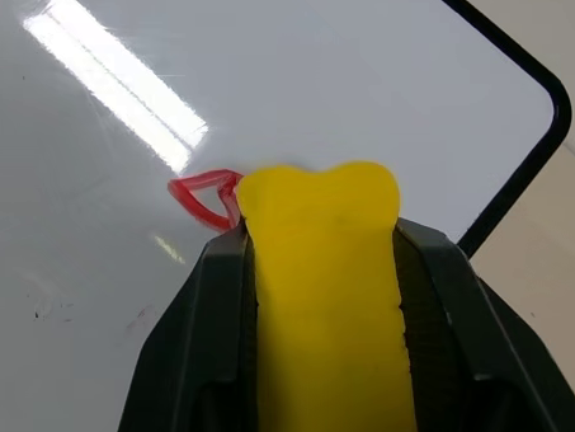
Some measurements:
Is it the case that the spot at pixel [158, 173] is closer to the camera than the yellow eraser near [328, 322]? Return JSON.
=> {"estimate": false}
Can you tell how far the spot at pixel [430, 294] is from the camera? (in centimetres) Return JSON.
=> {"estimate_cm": 7.5}
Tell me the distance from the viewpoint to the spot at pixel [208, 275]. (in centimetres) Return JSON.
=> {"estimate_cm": 7.7}
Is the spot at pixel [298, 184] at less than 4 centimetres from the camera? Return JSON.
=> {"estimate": false}
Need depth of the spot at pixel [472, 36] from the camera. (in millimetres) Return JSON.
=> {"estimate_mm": 135}
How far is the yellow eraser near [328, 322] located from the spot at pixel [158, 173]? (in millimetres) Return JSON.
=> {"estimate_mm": 58}
